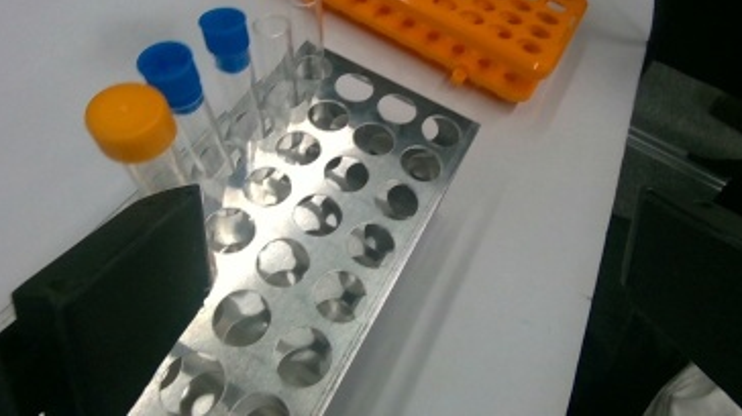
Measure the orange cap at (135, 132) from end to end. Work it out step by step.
Real size: about 2.3 cm
Edge pixels: (112, 86), (148, 159)
Size in pixels = sqrt((148 - 112)^2 + (159 - 86)^2) = 81 px
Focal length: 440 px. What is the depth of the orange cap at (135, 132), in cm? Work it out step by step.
Distance from the camera = focal length * real size / size in pixels = 440 * 2.3 / 81 = 12.5 cm
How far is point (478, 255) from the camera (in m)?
0.259
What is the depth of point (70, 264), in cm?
6.2
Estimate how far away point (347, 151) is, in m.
0.191
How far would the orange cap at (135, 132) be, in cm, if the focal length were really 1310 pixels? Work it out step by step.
Distance from the camera = focal length * real size / size in pixels = 1310 * 2.3 / 81 = 37.2 cm
